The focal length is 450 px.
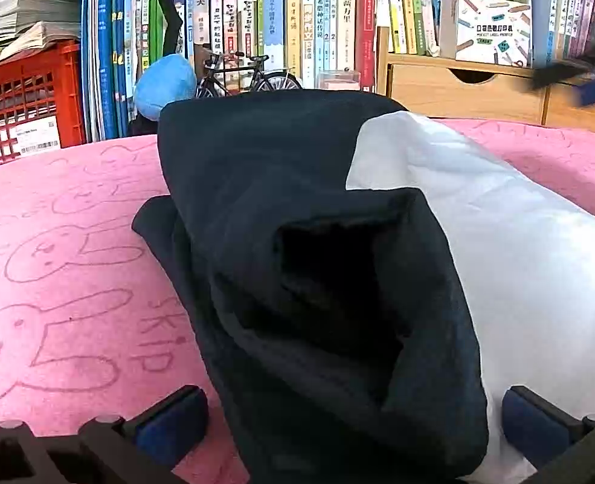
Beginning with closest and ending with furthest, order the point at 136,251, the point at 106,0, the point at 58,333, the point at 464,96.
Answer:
the point at 58,333 < the point at 136,251 < the point at 106,0 < the point at 464,96

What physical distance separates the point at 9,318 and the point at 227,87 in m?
0.409

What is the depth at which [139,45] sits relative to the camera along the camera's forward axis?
47.5 centimetres

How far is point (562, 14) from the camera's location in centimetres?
52.1

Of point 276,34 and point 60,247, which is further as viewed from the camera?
point 276,34

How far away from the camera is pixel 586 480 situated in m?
0.058

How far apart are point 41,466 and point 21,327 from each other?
0.159m

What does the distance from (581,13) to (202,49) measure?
0.549 m

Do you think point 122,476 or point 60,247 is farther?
point 60,247

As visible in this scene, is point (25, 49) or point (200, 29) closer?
point (25, 49)

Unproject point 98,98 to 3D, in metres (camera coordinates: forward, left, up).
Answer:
(0.485, 0.240, 0.174)

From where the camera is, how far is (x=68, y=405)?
15.2 cm

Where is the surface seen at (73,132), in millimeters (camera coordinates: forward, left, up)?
(476, 266, 132)

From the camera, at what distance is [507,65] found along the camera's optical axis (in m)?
0.536

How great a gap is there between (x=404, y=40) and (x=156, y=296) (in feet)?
1.716

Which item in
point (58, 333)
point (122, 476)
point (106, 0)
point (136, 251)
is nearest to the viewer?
point (122, 476)

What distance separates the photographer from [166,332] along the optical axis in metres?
0.191

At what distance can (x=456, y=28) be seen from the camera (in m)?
0.514

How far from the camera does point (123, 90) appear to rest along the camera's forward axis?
0.487m

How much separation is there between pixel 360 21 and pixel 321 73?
0.279 feet

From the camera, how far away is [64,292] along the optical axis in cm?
22.3

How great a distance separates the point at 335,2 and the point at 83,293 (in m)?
0.473

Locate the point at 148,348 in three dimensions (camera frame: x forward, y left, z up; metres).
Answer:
(0.181, 0.064, -0.044)
